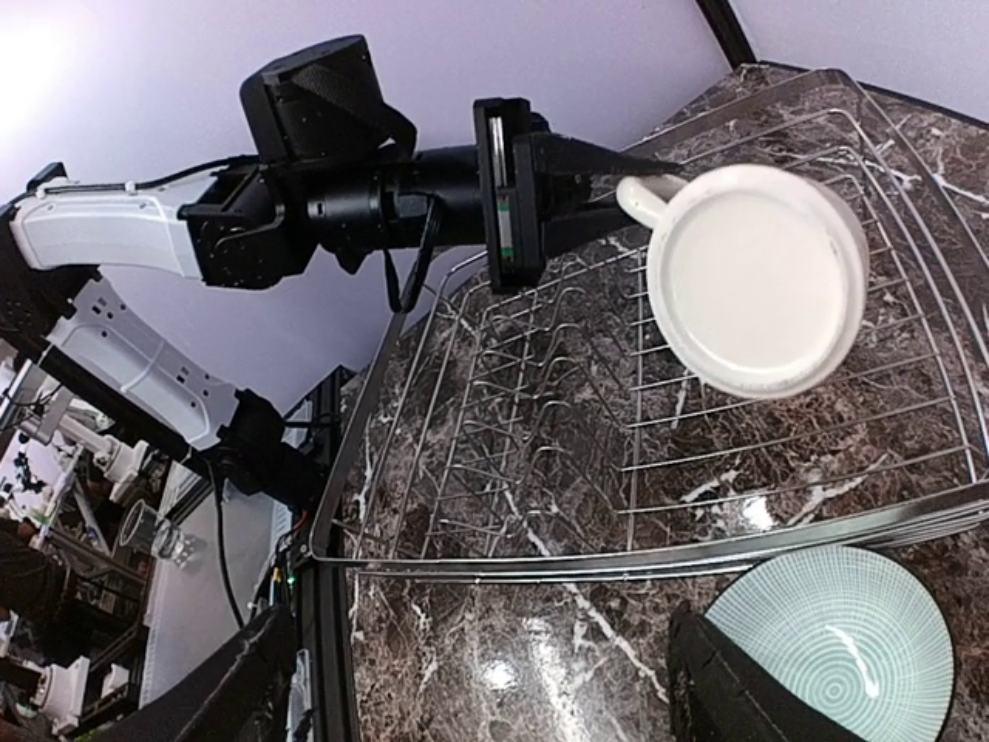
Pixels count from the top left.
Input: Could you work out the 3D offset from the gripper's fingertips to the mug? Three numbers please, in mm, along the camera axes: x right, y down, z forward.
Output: (114, -98, 101)
